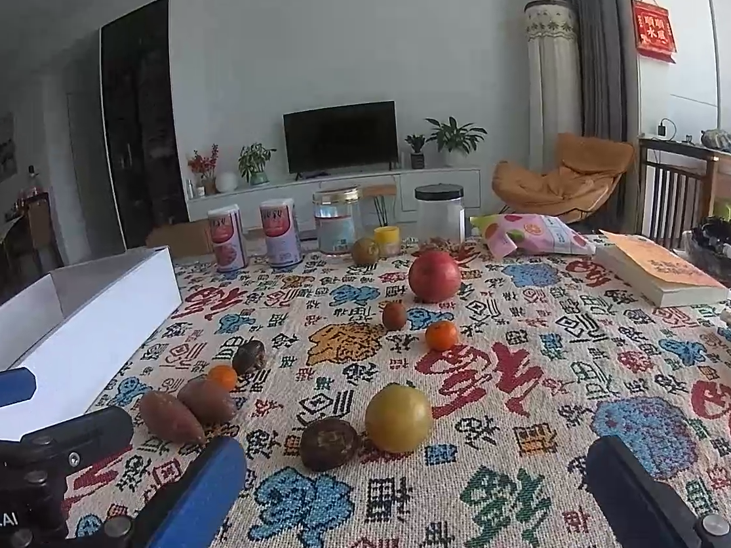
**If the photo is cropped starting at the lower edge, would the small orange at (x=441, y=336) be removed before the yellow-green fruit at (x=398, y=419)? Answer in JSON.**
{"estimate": "no"}

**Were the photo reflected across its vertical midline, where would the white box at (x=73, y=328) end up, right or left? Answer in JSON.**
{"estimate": "right"}

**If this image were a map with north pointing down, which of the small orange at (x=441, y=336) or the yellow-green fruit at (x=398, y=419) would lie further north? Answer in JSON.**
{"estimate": "the yellow-green fruit"}

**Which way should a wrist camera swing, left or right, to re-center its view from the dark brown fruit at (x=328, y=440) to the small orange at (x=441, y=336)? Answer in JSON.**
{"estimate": "right"}

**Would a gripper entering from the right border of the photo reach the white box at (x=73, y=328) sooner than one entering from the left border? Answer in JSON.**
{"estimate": "no"}

